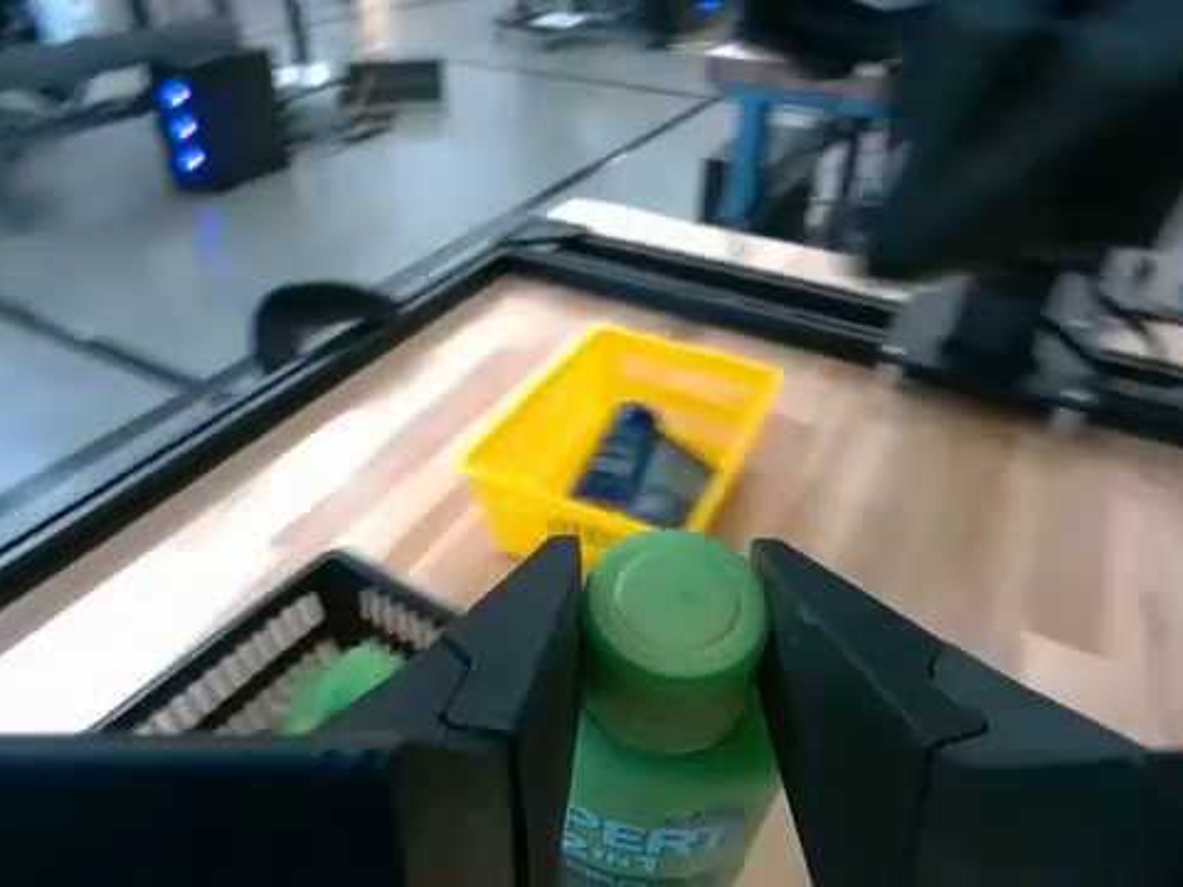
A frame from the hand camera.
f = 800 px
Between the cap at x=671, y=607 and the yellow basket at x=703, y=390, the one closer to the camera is the cap.
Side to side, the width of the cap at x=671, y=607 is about 2 centimeters.
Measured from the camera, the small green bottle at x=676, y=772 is 9 centimeters away.
